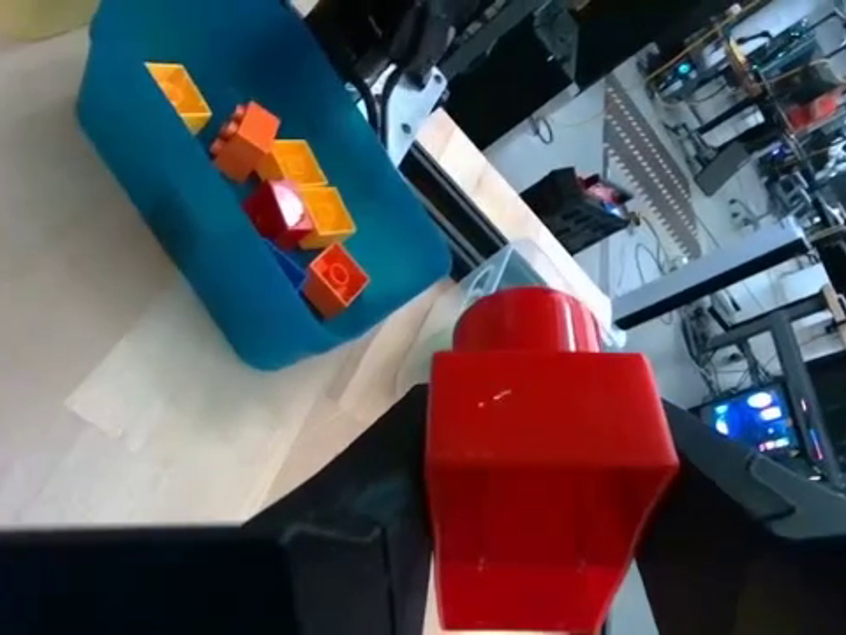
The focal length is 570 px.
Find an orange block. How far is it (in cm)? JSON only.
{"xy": [333, 276], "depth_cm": 31.2}
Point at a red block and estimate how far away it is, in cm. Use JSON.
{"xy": [550, 443], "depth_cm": 7.2}
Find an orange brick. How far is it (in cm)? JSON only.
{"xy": [288, 164], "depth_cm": 33.5}
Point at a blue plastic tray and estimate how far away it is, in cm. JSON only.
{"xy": [247, 52], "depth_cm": 35.1}
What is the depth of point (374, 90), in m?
0.414
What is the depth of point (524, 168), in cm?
270.7
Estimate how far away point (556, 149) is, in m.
3.137
